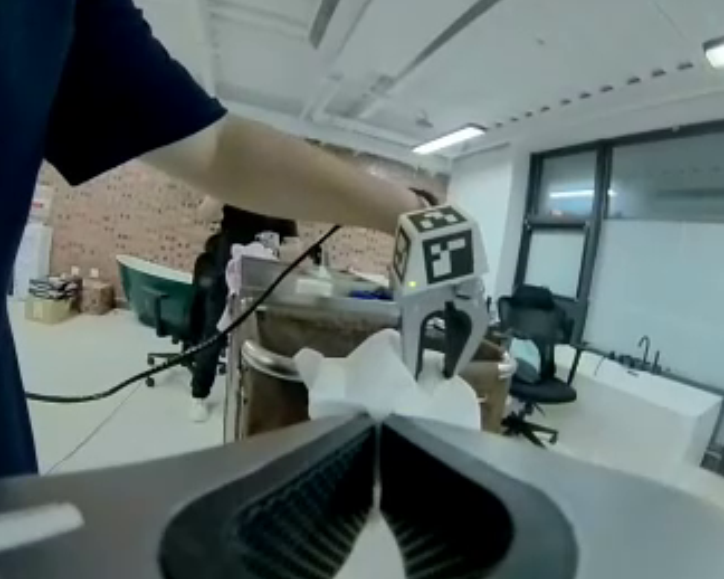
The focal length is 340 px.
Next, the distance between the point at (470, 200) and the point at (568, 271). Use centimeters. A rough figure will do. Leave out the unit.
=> 168
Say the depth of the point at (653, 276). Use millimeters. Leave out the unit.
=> 2282
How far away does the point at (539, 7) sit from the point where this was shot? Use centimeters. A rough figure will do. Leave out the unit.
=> 153
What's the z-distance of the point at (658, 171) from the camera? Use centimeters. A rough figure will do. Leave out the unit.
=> 222
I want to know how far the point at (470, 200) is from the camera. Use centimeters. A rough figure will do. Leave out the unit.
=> 426
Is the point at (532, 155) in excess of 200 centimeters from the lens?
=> yes
